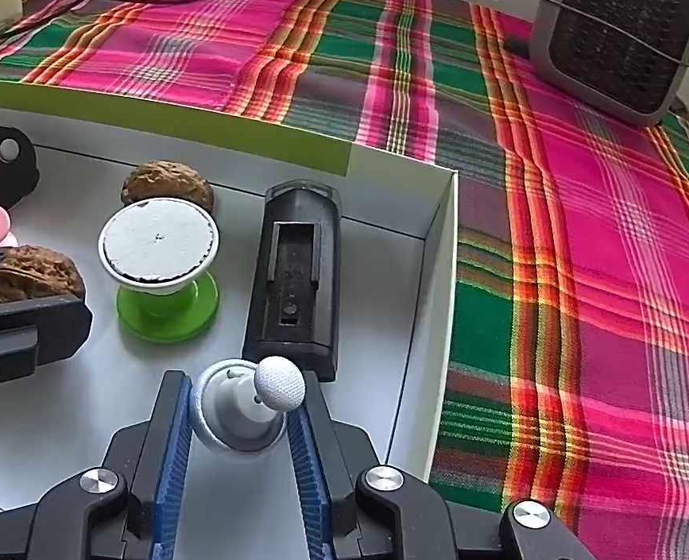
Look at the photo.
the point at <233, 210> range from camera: 18.0 cm
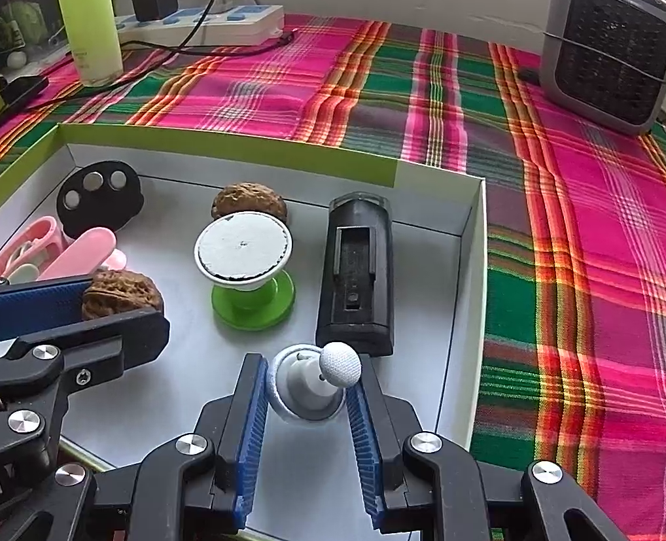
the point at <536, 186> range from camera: 21.0 cm
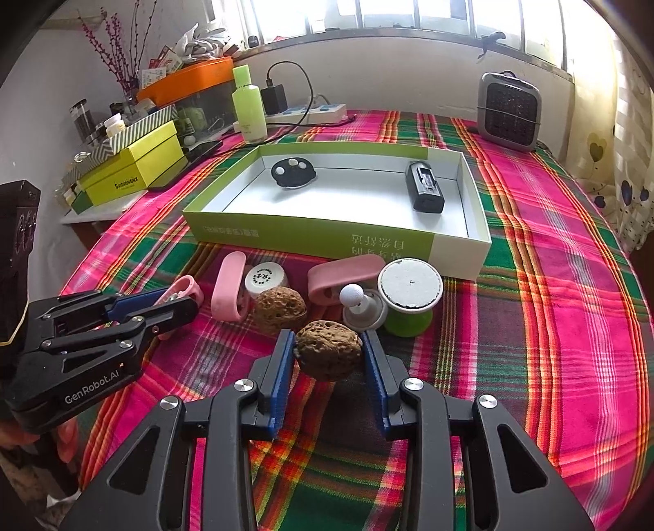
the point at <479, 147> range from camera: 30.6 cm
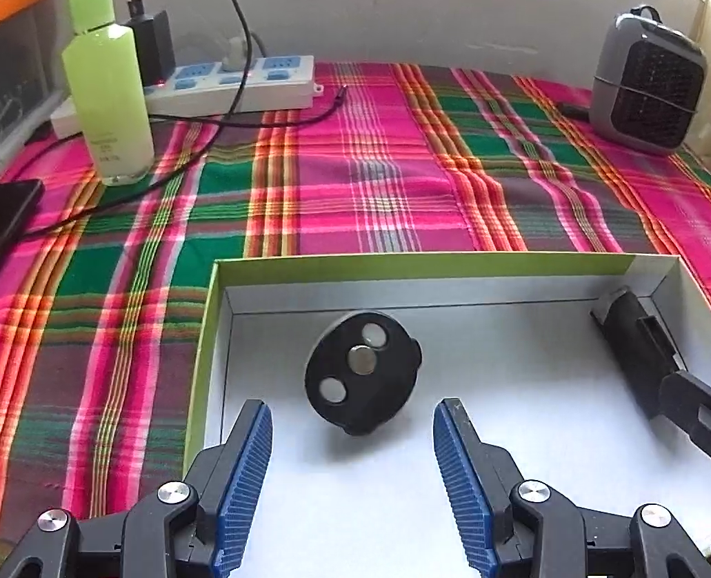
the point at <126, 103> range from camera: 22.7 cm
